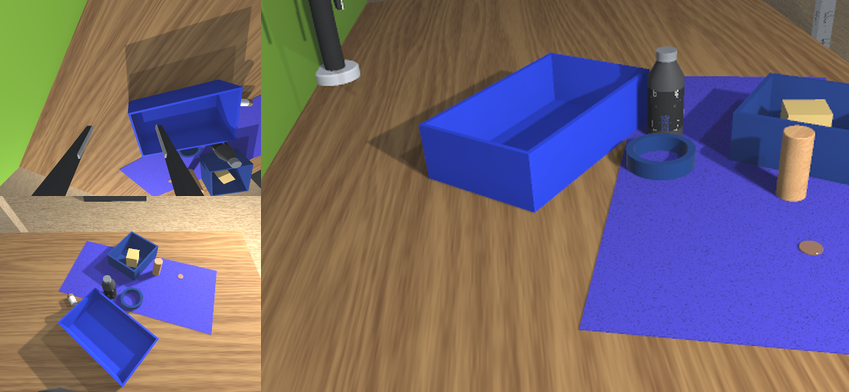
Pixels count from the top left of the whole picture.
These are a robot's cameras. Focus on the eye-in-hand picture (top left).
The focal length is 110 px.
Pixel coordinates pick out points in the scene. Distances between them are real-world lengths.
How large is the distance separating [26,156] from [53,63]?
52.0cm

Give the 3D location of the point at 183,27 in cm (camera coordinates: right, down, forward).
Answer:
(14.9, -19.9, 30.0)

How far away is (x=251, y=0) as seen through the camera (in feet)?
0.902

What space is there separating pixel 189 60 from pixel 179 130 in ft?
0.898

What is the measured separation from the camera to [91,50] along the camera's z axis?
1.071 ft

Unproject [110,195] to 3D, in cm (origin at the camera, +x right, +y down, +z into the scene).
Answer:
(-12.1, 58.7, 63.5)

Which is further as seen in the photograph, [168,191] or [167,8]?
[168,191]

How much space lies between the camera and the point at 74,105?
0.402m

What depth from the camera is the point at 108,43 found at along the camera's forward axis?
31.9 cm

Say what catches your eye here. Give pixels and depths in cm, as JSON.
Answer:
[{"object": "battery", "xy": [247, 102], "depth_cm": 35.7}, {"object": "block", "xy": [225, 176], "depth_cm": 44.5}, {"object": "bottle", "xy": [226, 154], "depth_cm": 34.1}, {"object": "bin", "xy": [187, 116], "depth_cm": 40.8}]

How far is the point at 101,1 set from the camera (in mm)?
280

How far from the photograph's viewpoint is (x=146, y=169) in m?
0.534

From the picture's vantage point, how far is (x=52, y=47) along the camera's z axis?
264 mm

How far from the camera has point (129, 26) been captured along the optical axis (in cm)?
30.1

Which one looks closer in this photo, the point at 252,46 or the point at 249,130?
the point at 252,46

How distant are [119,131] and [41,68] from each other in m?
0.331

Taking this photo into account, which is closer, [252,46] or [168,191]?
[252,46]

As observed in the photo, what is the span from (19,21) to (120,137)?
0.432m
